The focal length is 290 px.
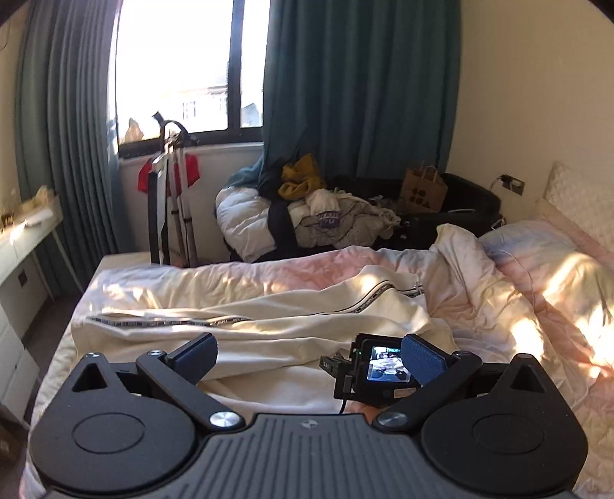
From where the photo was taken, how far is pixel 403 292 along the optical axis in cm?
80.1

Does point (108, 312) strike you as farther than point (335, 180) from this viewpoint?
No

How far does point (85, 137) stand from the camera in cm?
127.0

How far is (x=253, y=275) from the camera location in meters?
0.842

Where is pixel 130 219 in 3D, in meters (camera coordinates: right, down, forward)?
(-1.251, -0.335, 1.719)

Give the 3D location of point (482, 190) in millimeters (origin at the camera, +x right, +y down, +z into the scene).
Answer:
(1167, -511, 1615)

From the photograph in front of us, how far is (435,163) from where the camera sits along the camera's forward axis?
202.4cm

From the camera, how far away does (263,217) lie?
140.8cm

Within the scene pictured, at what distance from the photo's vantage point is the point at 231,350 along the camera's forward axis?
0.585 metres

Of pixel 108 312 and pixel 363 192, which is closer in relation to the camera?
pixel 108 312

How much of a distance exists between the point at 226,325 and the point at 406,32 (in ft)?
7.048

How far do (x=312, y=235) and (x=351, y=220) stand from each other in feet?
0.736

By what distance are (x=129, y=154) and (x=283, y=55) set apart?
3.877 ft

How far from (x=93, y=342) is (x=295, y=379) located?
0.489 meters

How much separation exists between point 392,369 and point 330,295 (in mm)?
450

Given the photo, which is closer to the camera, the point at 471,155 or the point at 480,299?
the point at 480,299

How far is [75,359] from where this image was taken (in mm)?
496

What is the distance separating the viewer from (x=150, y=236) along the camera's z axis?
1.078 metres

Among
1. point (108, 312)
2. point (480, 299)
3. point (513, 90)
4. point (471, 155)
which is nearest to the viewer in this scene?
point (108, 312)

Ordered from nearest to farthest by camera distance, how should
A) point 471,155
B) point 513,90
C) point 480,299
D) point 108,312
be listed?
1. point 108,312
2. point 480,299
3. point 513,90
4. point 471,155

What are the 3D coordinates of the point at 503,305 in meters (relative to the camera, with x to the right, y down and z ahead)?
(0.555, 0.109, 0.674)

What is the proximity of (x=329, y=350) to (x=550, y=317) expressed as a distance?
73.7 cm

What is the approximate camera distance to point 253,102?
66.58 inches
